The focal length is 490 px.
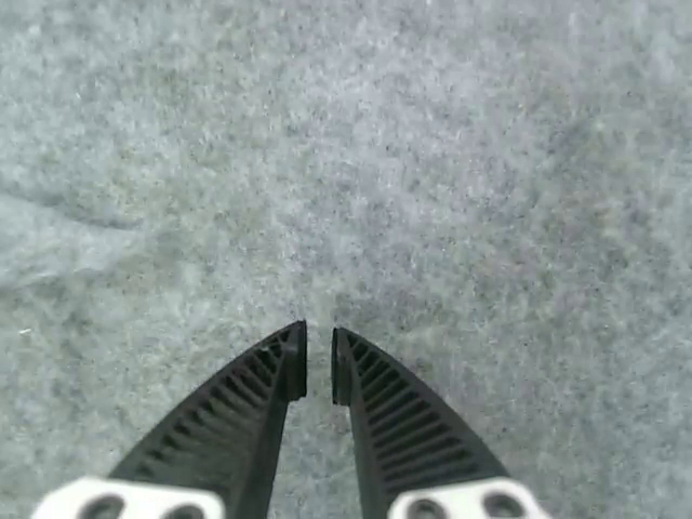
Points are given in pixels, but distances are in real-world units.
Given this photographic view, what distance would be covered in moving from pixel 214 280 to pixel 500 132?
95 mm

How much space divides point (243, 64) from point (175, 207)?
48 millimetres

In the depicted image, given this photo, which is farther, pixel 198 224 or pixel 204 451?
pixel 198 224

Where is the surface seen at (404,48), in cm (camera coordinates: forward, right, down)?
(14.9, 1.5, -6.5)

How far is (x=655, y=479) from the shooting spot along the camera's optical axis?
0.138 metres

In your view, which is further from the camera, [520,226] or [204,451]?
[520,226]

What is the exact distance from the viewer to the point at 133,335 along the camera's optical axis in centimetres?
13.7

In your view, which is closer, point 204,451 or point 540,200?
point 204,451

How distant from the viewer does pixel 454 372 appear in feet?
0.456

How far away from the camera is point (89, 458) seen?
13.3 centimetres

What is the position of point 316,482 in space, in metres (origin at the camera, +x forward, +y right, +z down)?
(0.134, -0.011, 0.061)

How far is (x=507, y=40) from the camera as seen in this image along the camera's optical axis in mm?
151

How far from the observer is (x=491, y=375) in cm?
13.9

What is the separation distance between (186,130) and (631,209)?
5.29 inches

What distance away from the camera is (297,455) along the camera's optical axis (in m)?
0.135

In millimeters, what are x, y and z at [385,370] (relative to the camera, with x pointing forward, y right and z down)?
(111, 7, 25)

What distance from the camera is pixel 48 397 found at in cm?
13.4

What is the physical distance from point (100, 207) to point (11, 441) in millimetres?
69

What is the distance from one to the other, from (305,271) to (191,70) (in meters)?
0.069

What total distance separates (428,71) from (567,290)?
0.077 m

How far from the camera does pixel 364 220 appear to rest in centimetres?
14.3
